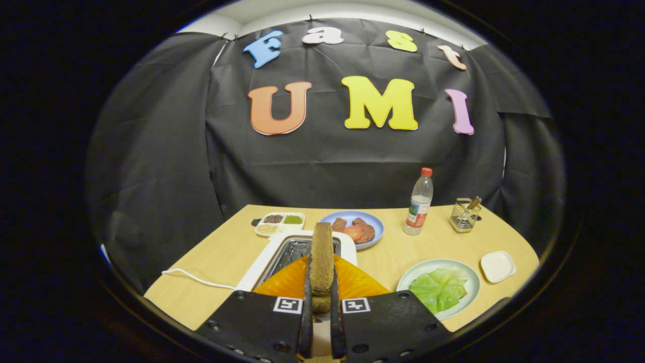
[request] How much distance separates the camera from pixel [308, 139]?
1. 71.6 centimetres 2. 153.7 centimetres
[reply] 1.
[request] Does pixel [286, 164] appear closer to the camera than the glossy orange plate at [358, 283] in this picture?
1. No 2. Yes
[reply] 1.
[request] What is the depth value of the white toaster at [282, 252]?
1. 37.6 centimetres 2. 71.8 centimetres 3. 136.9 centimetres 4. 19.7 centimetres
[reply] 4.
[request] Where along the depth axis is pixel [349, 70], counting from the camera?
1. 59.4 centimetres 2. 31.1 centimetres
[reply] 1.
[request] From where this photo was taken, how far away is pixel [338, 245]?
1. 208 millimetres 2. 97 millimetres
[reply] 1.
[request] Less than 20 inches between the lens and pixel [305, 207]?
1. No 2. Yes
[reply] 1.
